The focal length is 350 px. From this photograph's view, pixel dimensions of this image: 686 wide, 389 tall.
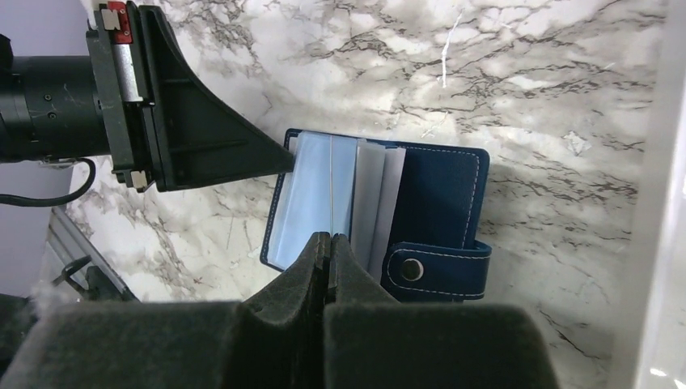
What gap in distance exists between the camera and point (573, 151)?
0.159 m

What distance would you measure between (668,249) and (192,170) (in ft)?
0.782

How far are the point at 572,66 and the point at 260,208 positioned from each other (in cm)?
22.0

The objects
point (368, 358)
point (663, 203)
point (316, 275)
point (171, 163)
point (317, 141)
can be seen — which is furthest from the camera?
point (317, 141)

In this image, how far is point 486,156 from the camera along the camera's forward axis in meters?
0.175

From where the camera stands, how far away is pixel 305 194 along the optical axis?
0.229m

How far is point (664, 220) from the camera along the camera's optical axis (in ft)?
0.459

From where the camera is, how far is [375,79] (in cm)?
22.2

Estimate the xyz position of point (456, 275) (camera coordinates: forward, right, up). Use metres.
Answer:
(0.162, 0.052, -0.036)

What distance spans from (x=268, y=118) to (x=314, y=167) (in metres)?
0.076

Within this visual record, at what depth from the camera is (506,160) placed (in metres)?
0.176

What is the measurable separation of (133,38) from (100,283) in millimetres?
380

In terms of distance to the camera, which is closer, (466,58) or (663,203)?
(663,203)

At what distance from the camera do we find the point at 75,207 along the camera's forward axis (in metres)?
0.521

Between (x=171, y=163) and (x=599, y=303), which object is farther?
(x=171, y=163)

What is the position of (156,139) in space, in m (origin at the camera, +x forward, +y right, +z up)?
(0.193, -0.104, 0.031)

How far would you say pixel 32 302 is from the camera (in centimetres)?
35.5

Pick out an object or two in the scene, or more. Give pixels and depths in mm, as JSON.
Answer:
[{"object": "white tray", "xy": [666, 162], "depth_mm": 140}]
